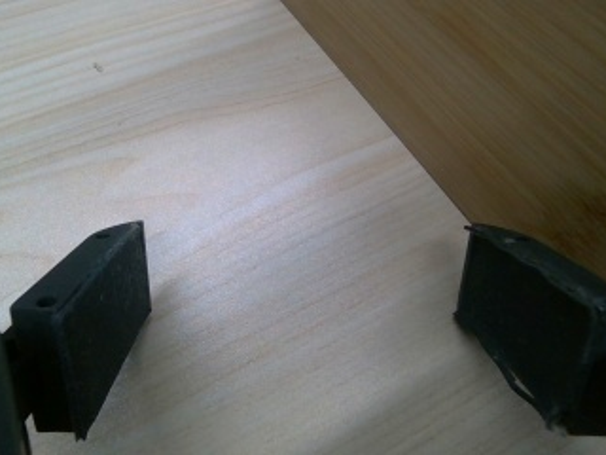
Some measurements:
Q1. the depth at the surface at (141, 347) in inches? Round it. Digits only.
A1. 5

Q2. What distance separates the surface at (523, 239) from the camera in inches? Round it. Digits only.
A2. 4

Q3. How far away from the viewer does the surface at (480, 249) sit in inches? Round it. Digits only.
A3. 4

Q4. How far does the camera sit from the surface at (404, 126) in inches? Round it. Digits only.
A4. 6

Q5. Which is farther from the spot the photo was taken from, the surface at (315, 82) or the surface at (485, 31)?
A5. surface at (315, 82)

